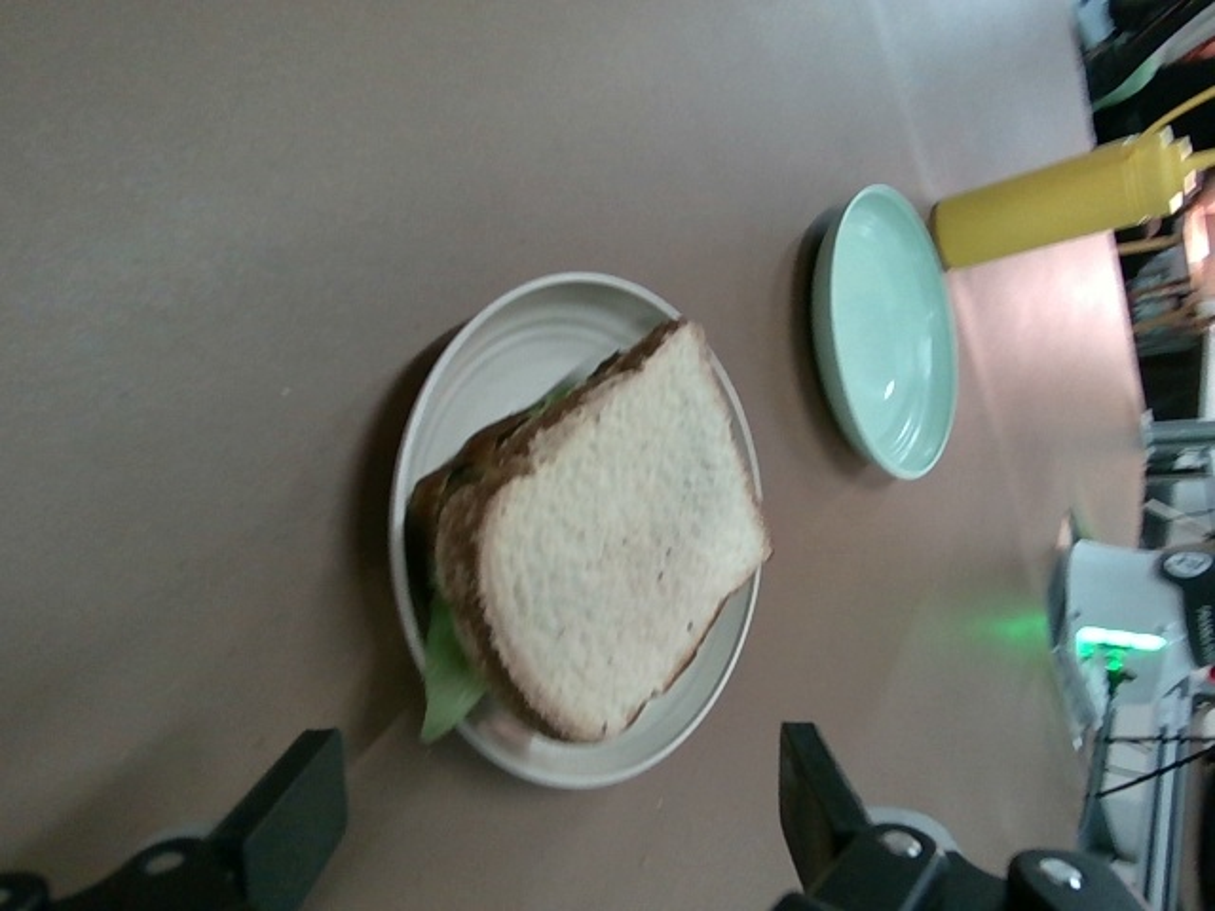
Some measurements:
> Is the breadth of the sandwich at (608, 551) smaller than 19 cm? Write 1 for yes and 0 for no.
1
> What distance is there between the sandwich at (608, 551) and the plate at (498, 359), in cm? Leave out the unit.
9.4
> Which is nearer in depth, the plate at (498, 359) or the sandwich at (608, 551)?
sandwich
